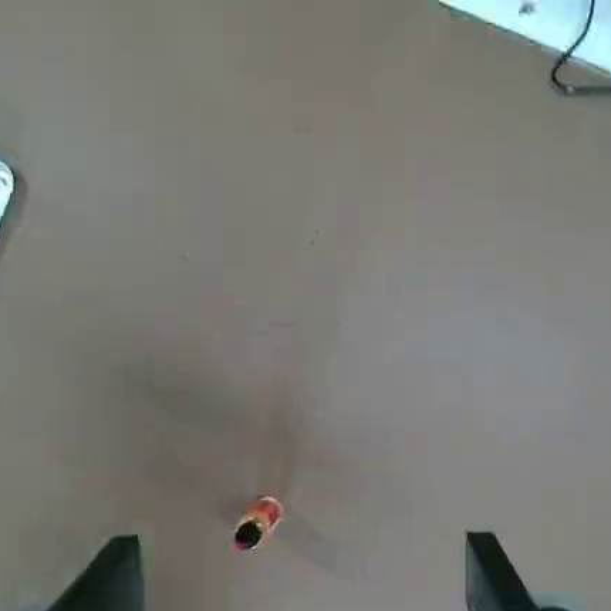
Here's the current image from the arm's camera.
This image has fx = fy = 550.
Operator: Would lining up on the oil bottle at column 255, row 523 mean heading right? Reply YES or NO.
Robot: NO
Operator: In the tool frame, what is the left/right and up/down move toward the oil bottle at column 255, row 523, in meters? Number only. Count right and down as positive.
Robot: [-0.072, 0.157]
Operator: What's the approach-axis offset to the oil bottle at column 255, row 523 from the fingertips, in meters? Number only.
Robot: 0.348
